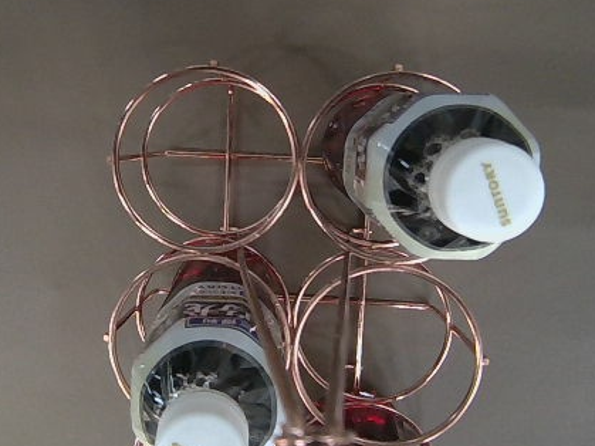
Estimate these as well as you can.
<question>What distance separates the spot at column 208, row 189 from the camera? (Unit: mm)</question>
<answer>About 417 millimeters.</answer>
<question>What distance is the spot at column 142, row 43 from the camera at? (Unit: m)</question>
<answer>0.407 meters or so.</answer>
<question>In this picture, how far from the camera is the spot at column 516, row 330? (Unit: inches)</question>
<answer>The spot at column 516, row 330 sits about 16.5 inches away.</answer>
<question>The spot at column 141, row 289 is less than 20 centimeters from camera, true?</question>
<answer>nope</answer>
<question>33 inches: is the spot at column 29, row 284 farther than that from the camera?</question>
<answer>nope</answer>
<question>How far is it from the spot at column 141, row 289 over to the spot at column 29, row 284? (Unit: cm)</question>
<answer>About 8.0 centimeters, straight-line.</answer>
